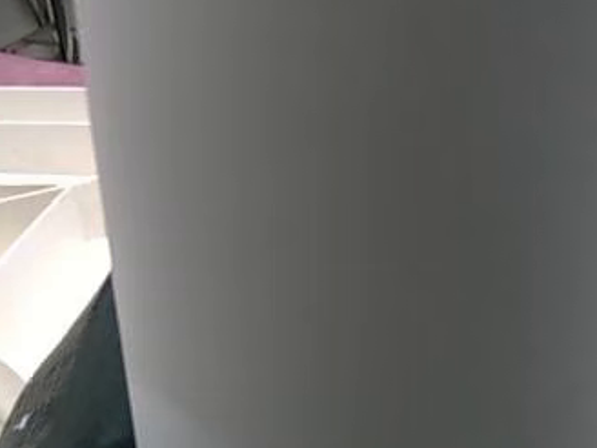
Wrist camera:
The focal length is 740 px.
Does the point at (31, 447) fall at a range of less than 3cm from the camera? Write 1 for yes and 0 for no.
0
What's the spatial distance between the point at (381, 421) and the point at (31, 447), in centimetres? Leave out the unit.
2.9
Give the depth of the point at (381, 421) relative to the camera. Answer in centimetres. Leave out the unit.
6.2
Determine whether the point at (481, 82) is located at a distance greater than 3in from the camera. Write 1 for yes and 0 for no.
0
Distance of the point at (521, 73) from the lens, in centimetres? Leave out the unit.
5.2
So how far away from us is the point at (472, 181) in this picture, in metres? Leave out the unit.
0.055
